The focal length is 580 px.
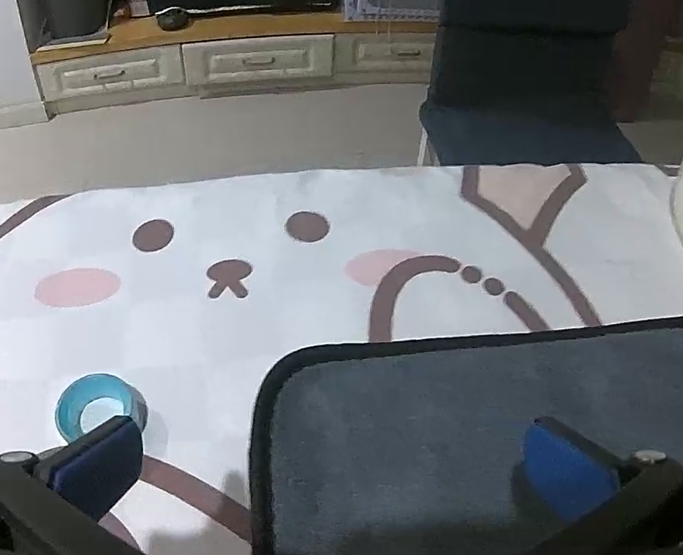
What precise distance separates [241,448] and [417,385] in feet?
0.269

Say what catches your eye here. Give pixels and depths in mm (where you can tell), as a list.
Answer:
- dark chair (537, 15): 916 mm
- grey-blue towel (529, 388): 255 mm
- cartoon-print table cover (194, 295): 294 mm
- small blue tape roll (100, 404)

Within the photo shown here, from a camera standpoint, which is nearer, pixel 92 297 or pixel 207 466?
pixel 207 466

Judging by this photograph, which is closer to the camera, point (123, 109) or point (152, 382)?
point (152, 382)

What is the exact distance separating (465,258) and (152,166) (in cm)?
146.9

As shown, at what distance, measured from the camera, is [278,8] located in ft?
5.808

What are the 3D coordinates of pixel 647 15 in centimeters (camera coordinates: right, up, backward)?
(98.5, 84.5, -154.1)

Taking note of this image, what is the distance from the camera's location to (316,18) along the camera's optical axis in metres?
1.773

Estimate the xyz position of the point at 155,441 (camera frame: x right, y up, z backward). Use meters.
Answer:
(-0.081, -0.071, -0.237)

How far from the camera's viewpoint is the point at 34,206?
1.109 feet

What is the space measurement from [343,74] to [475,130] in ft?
3.312

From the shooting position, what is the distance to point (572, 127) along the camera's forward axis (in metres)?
1.007

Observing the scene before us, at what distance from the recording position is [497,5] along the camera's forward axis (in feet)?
2.918

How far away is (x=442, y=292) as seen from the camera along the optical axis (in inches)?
11.86

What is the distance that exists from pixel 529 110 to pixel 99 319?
953 mm

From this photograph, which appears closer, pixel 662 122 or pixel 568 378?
pixel 568 378

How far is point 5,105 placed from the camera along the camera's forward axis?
1726mm

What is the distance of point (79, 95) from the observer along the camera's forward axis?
69.58 inches
